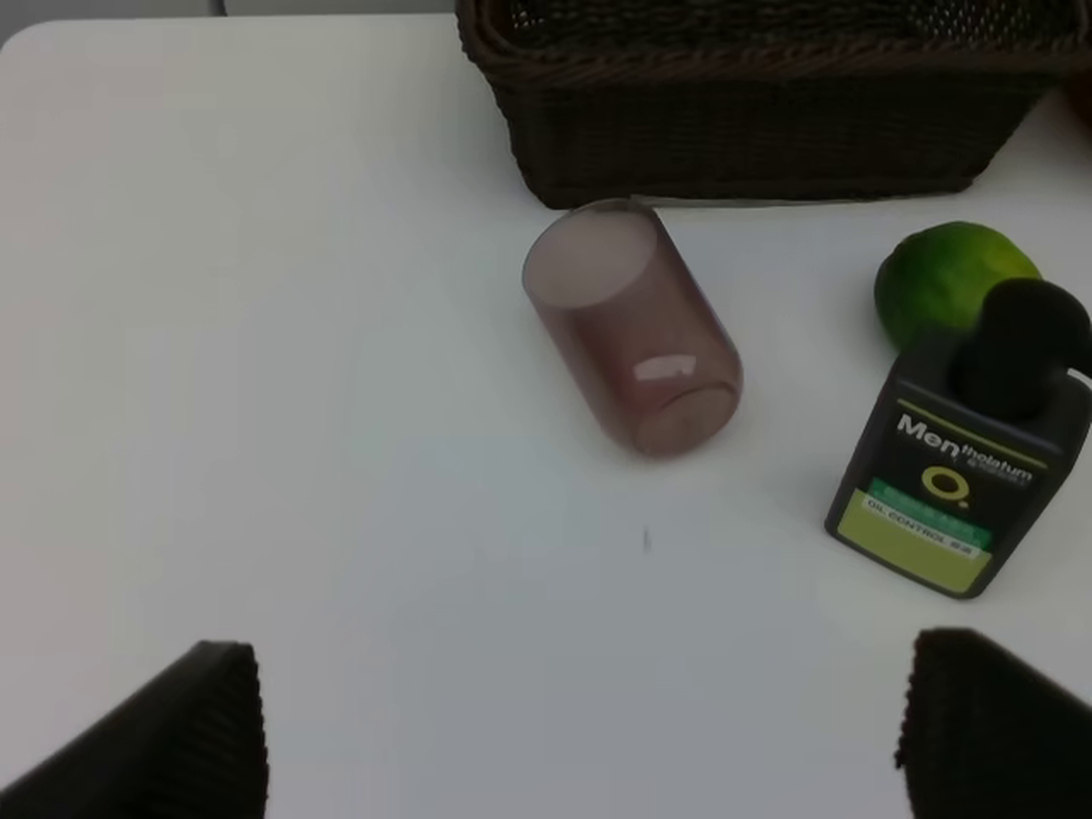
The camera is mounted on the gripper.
- length the cup @ [632, 350] please
- 4.4 inches, roughly.
- Confirm or deny: the cup @ [632, 350] is wider than 4.7 inches.
- nope
- So how far away from us is the dark green bottle @ [964, 463] in this picture?
- Maybe 13.4 inches.
- How far is the dark basket @ [768, 103] from where the picture was taken?
- That's 18.5 inches.
